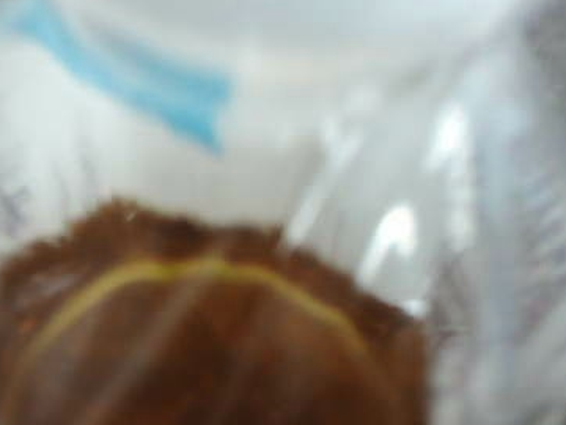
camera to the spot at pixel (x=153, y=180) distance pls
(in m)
around 0.307 m
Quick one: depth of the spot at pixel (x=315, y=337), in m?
around 0.166 m
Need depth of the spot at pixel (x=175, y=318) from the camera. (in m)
around 0.175 m
